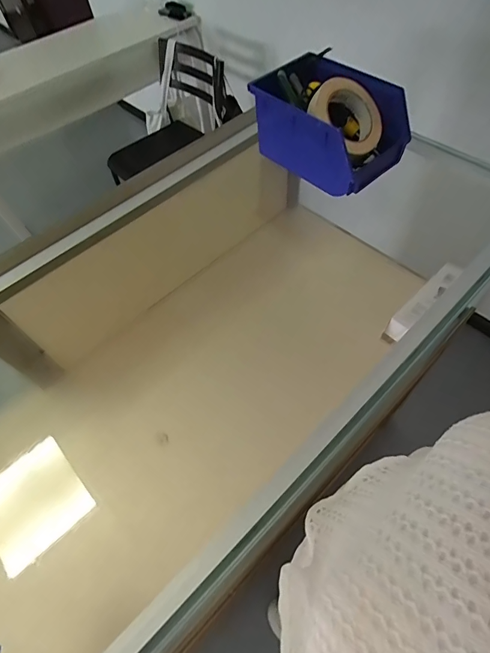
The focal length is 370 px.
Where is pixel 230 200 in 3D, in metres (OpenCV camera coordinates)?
(-0.028, -0.251, 0.742)

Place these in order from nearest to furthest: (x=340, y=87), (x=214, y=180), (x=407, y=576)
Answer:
(x=407, y=576), (x=340, y=87), (x=214, y=180)

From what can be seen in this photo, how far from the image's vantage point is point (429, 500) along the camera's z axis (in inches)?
9.63

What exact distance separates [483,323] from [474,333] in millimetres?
44

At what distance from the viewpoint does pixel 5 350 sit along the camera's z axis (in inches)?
24.82

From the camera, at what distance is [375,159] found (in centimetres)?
57.3

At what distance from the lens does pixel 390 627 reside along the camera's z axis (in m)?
0.198

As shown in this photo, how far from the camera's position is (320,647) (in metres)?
0.217

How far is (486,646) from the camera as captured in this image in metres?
0.167

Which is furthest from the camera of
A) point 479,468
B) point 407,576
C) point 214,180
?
point 214,180

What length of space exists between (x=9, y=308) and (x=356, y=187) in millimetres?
690

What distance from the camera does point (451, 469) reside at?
252 millimetres

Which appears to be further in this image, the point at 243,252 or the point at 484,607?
the point at 243,252

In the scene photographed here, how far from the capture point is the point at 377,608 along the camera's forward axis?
0.209 meters

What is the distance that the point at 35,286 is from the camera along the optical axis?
76.8 centimetres

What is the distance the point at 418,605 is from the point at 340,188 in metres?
0.500

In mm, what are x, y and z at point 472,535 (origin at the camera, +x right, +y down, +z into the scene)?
(128, 117, 210)

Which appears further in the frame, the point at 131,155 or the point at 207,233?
the point at 131,155

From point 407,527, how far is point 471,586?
0.169 ft

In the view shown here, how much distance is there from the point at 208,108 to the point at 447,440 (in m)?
1.865

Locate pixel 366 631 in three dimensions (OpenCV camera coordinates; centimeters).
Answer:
(6.6, 16.6, 20.3)

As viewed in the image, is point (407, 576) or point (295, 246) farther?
point (295, 246)
